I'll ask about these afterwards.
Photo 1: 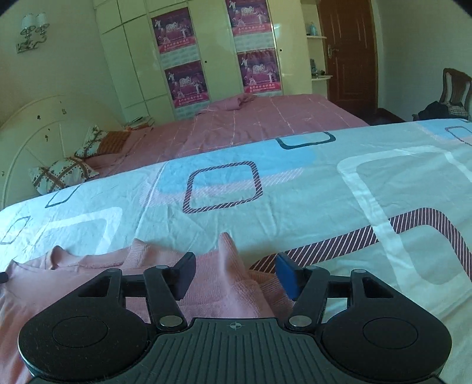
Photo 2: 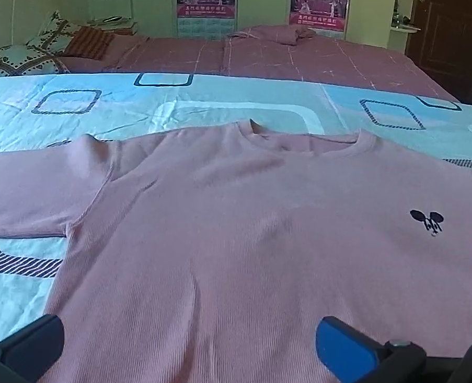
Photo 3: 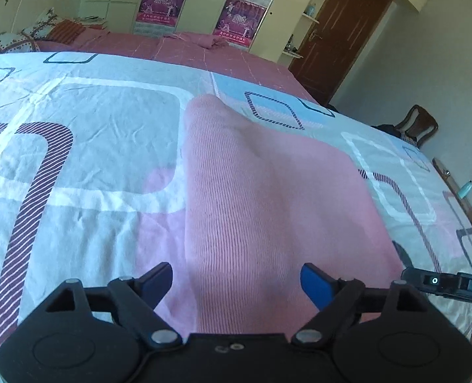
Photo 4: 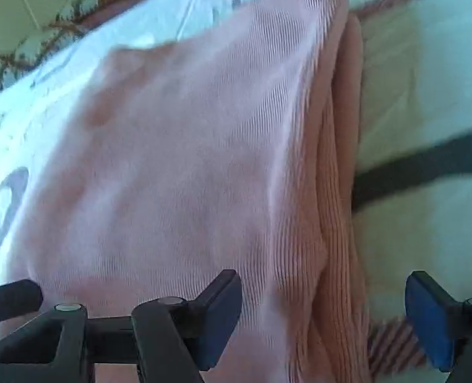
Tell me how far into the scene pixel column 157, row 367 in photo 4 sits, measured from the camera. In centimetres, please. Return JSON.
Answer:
{"estimate_cm": 7.4}
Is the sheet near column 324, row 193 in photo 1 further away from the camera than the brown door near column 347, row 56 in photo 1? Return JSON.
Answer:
{"estimate": false}
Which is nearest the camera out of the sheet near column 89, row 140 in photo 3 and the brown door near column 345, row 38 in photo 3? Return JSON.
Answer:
{"estimate": "sheet"}
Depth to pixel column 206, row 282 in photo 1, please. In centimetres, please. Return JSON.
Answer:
{"estimate_cm": 18.2}
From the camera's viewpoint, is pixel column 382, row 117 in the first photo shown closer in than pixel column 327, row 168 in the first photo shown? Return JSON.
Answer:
{"estimate": false}
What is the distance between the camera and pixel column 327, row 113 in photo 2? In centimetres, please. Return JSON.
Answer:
{"estimate_cm": 61.0}
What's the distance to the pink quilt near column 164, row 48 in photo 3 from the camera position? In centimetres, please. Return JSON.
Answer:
{"estimate_cm": 121.1}
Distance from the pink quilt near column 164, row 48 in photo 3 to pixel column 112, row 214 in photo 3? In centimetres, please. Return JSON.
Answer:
{"estimate_cm": 137.7}
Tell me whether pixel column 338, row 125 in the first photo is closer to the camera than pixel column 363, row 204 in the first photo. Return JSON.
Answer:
{"estimate": false}
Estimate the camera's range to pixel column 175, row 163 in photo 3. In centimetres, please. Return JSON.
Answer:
{"estimate_cm": 24.6}
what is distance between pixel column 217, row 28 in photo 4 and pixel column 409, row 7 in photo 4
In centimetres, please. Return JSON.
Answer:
{"estimate_cm": 12.6}
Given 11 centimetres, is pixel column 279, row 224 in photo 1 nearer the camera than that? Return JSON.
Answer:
{"estimate": false}
